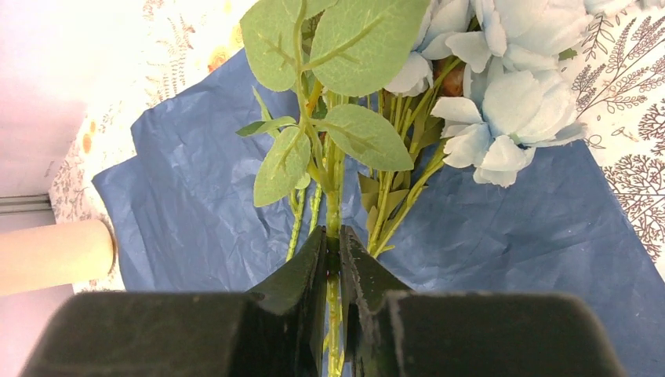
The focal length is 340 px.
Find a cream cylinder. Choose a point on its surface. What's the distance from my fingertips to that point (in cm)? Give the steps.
Where the fingertips would meet: pixel (333, 234), depth ≈ 14.9 cm
Cream cylinder: pixel (55, 254), depth ≈ 48.5 cm
Ahead = object depth − fingertip depth = 48.5 − 14.9 = 33.6 cm
Right of the fingertips ≈ -40.5 cm
Down from the fingertips ≈ 7.2 cm
Total distance = √(ahead² + right² + down²) = √(33.6² + (-40.5)² + 7.2²) = 53.1 cm
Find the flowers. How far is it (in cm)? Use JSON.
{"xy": [356, 137], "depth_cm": 11.8}
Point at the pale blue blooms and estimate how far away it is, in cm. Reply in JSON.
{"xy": [502, 103], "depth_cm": 16.5}
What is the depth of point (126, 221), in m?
0.460
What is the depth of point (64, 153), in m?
0.680
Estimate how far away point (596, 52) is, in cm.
18.9
